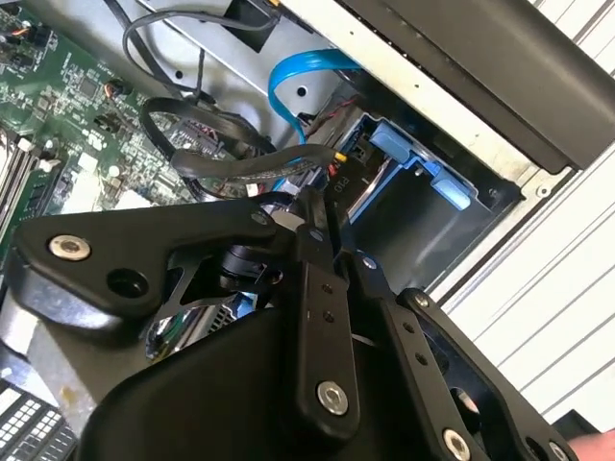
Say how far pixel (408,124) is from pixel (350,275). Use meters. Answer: 0.067 m
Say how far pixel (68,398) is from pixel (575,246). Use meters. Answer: 0.368 m
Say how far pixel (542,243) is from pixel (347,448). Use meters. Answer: 0.321 m
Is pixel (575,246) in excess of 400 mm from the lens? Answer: no
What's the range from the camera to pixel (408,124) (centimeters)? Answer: 14.9 cm
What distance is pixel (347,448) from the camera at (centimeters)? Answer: 6.5 cm
